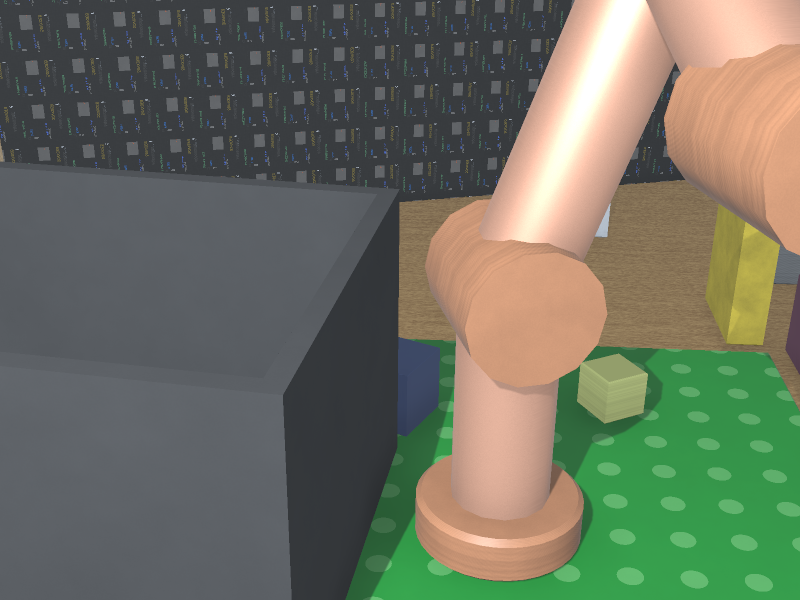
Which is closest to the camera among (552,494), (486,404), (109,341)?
(486,404)

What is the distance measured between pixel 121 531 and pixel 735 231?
8.873 feet

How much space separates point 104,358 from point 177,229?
0.138 metres

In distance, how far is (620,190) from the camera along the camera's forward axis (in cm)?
428.5

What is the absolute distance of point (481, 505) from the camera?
0.711 meters

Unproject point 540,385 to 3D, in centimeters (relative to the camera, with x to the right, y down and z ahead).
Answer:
(9.0, 5.5, 67.4)

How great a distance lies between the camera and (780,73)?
1.549 feet

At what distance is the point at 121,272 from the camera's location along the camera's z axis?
81.7cm

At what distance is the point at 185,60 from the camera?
12.165 ft

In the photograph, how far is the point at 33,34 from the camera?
3.549 m

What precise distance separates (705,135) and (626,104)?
0.352 ft

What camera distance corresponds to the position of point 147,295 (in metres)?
0.821

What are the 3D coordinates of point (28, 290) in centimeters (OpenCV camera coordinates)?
(-29.5, -0.8, 84.0)

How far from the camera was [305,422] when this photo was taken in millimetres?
542

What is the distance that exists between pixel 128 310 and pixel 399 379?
0.725ft

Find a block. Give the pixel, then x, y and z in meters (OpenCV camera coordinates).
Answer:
[612,388], at (0.176, 0.073, 0.876)

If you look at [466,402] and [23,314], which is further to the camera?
[23,314]
